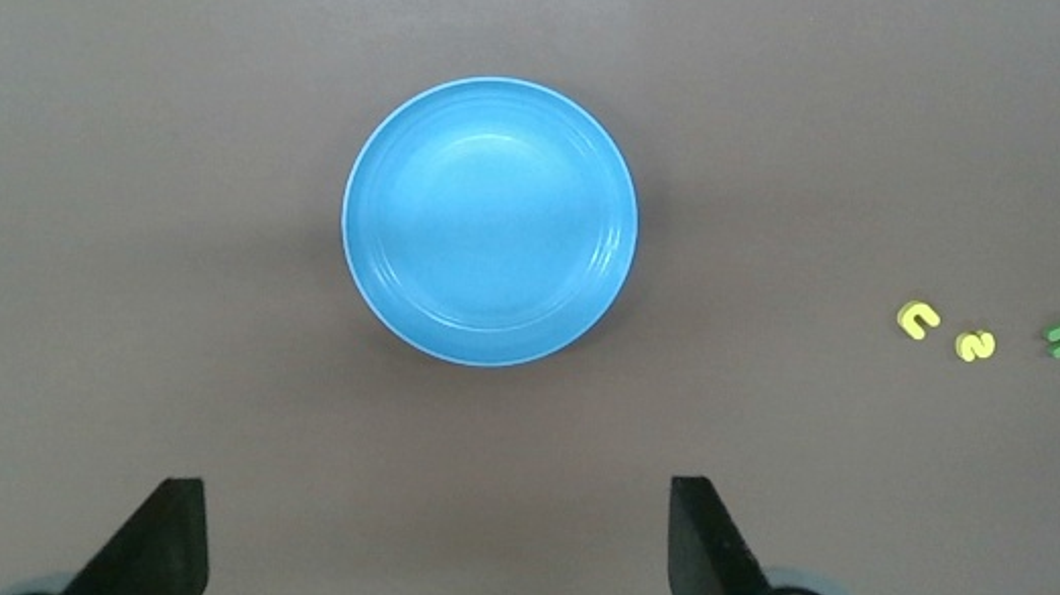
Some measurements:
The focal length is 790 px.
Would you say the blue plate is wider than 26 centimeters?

Nope.

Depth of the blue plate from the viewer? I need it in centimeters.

54.3 centimeters.

